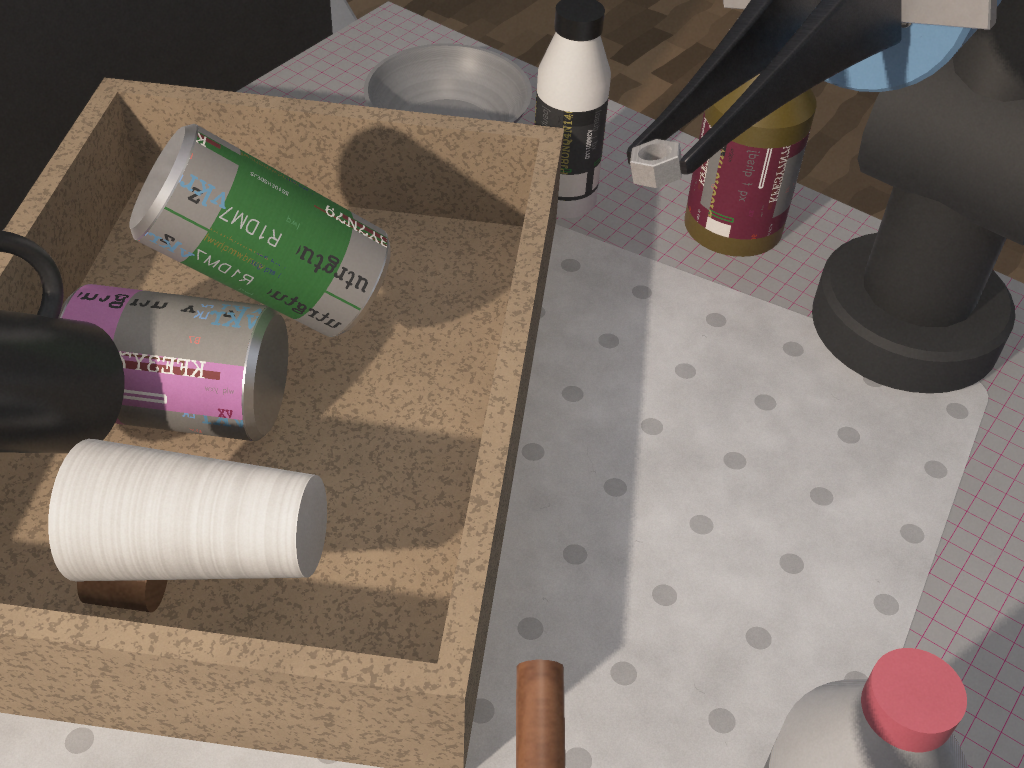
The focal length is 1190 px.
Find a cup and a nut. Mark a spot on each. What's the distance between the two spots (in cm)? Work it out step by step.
Cup: at (181, 517), depth ≈ 51.5 cm
Nut: at (656, 163), depth ≈ 31.2 cm
Offset in the image plane ≈ 21.4 cm
Depth offset = 51.5 − 31.2 = 20.3 cm
Distance = √(offset in the image plane² + depth offset²) = √(21.4² + 20.3²) = 29.5 cm
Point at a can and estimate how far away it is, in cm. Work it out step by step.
Position in the image: (260, 232)
Edge pixels: (149, 174), (379, 289)
Span in pixels = √((379 − 149)² + (289 − 174)²) = 257 px
True span ≈ 13.0 cm
Depth = focal length × true span / span in pixels = 1190 × 13.0 / 257 = 60.2 cm
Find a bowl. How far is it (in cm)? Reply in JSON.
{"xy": [450, 83], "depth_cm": 89.7}
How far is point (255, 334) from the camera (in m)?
0.618
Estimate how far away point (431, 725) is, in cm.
50.4
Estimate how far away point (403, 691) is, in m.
0.485
